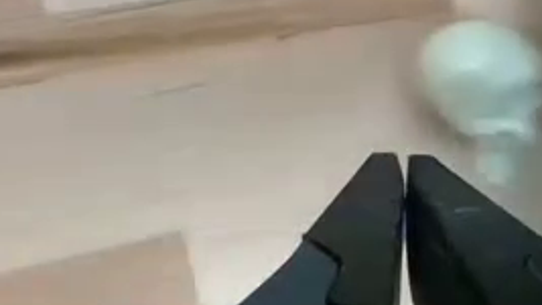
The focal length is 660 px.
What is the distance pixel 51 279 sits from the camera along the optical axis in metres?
0.129

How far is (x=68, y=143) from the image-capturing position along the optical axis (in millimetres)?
119

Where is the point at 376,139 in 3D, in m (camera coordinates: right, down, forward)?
(0.021, -0.003, 0.129)

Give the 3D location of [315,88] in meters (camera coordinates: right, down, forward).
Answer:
(0.009, -0.012, 0.123)

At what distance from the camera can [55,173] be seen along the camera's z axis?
0.121 metres

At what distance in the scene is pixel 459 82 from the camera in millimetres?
125

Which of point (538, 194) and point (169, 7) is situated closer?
point (169, 7)

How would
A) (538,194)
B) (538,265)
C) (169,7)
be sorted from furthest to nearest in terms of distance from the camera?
(538,194) → (169,7) → (538,265)

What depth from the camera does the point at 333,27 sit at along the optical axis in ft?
0.388

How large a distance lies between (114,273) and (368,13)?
0.222 ft

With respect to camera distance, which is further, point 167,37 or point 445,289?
point 167,37

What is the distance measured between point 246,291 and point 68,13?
0.064 metres

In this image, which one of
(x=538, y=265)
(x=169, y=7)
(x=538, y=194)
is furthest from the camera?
(x=538, y=194)

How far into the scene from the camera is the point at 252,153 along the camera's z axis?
12.6 cm

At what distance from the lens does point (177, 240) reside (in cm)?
13.1

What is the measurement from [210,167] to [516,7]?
6.7 cm

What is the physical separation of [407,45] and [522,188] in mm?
43

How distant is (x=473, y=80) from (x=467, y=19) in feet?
0.040

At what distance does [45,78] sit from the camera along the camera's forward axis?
0.113m

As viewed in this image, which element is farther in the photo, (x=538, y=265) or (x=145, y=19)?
(x=145, y=19)

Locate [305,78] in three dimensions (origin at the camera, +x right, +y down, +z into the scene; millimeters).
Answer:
(7, -14, 121)

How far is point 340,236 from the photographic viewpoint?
0.250ft
